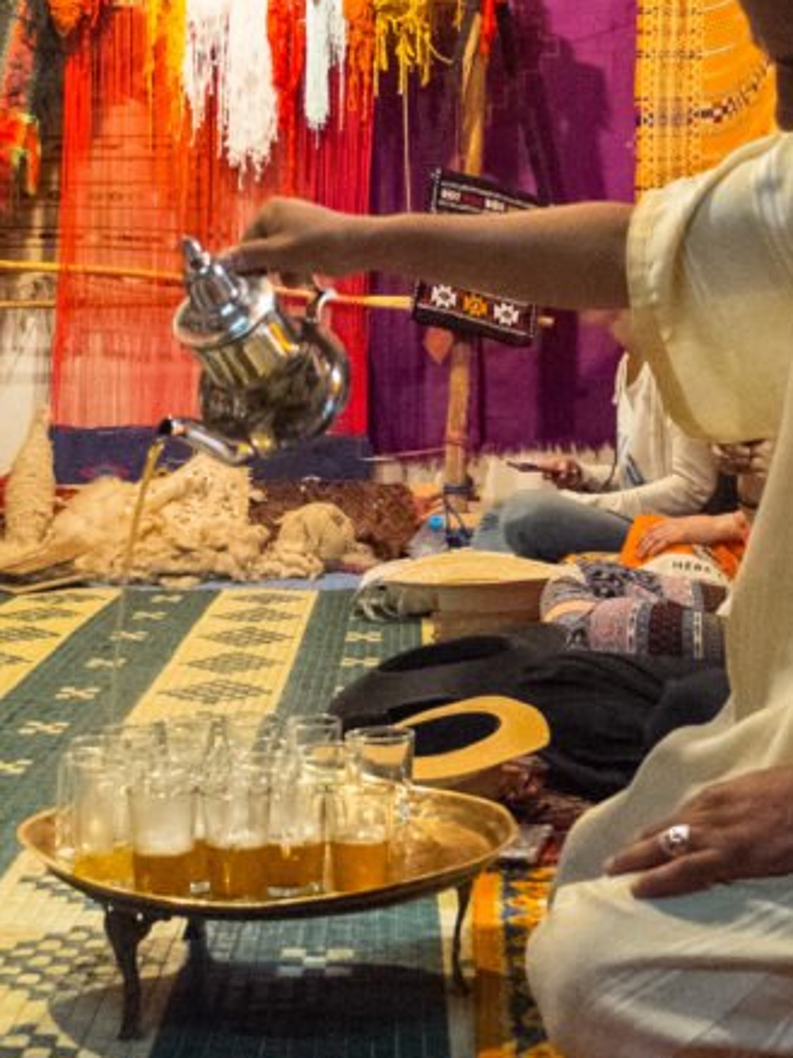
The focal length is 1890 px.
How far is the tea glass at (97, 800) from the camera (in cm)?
201.2
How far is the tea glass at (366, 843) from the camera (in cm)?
199.3
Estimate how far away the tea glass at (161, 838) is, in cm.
197.4
